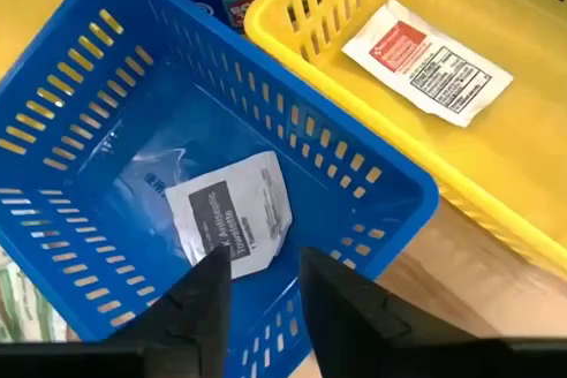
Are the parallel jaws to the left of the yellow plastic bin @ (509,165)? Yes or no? yes
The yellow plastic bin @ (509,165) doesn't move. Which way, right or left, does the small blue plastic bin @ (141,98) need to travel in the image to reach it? right
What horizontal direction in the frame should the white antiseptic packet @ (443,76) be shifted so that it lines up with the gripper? left
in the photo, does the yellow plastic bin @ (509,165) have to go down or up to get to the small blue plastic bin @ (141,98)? up
